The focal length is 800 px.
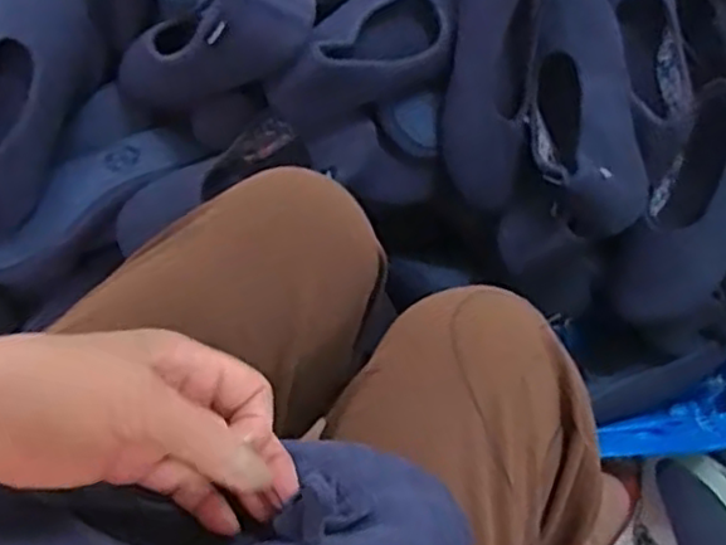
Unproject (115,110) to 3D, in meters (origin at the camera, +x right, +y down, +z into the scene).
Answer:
(-0.255, -0.166, 0.837)

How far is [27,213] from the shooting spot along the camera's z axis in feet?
2.54

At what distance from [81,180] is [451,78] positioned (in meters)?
0.37

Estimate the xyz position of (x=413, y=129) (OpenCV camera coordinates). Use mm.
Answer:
(47, -134, 770)

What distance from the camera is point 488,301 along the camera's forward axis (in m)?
0.43

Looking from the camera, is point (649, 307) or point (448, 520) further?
point (649, 307)

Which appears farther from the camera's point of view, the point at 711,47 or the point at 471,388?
the point at 711,47

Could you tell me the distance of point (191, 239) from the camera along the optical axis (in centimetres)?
44.1

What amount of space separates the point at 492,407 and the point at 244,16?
0.42m

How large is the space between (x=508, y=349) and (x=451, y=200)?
1.409 ft

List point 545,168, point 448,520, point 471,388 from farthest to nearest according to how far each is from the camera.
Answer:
point 545,168 → point 471,388 → point 448,520

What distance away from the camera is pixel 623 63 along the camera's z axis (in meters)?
0.77

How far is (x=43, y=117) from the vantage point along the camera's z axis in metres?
0.78

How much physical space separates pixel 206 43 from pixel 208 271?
13.15 inches

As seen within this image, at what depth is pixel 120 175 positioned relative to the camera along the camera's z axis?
78.3 centimetres

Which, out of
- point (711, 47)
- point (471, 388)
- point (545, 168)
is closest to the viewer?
point (471, 388)

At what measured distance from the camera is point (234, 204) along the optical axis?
0.45 meters

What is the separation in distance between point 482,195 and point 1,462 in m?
0.59

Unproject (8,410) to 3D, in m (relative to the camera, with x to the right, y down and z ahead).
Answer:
(-0.129, 0.050, 0.285)

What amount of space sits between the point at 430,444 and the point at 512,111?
1.511 ft

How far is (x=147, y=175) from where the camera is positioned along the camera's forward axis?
0.78 metres

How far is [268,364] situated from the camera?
0.44 m

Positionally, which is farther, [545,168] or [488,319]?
[545,168]
